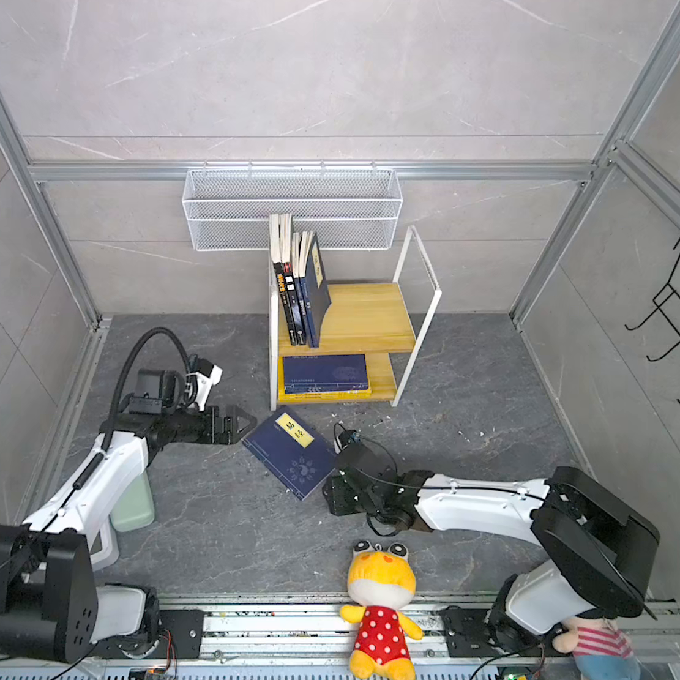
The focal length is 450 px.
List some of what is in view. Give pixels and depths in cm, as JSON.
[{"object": "blue book", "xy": [301, 240], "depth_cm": 81.6}, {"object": "black wolf cover book", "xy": [292, 289], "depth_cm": 77.7}, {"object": "blue book hidden under Lunyu", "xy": [330, 371], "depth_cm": 99.0}, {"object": "yellow plush toy red dress", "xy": [381, 579], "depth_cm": 73.2}, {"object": "white wooden two-tier shelf", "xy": [328, 342], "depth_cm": 89.9}]
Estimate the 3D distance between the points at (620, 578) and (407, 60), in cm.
83.2
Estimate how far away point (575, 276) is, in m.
1.068
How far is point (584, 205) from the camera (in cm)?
99.2
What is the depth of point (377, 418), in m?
1.028
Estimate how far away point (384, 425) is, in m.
1.019
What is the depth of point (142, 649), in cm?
71.9
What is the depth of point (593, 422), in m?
0.987
